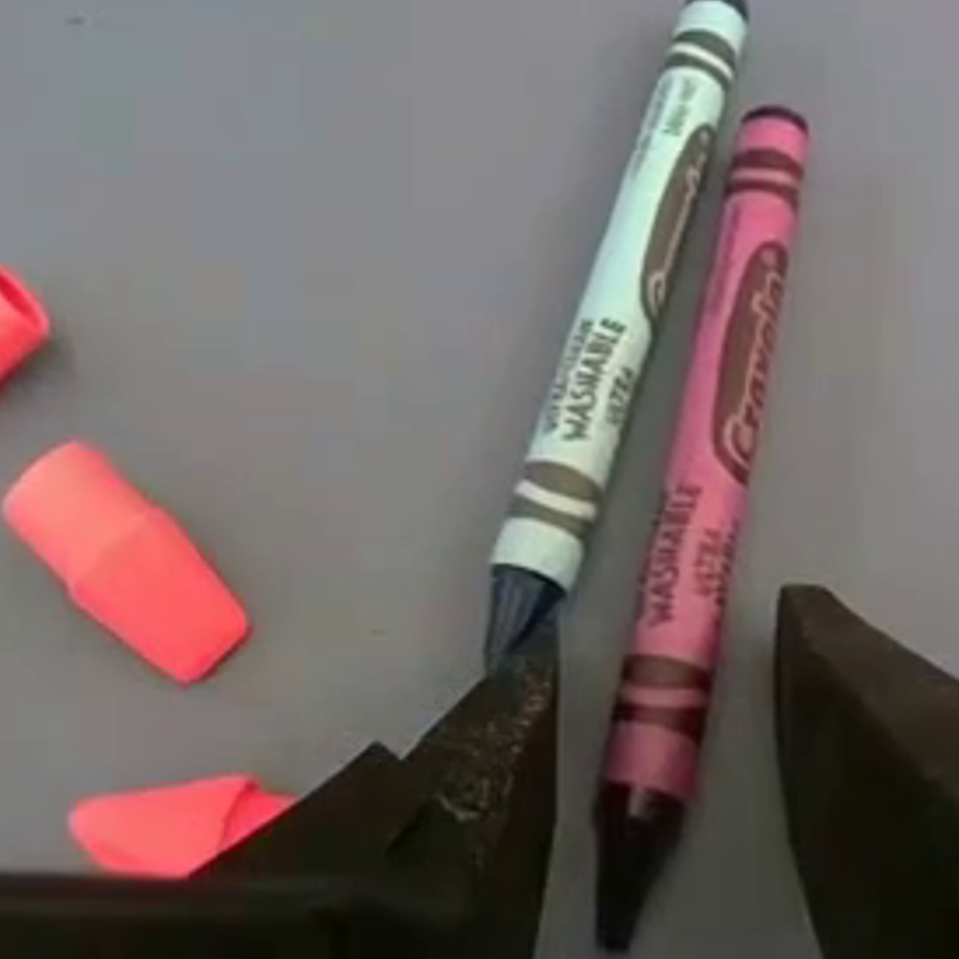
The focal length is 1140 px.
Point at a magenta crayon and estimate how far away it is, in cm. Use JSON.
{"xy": [659, 708], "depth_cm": 10.0}
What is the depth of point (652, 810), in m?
0.097
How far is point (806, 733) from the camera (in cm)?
9.2
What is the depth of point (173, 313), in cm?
12.6
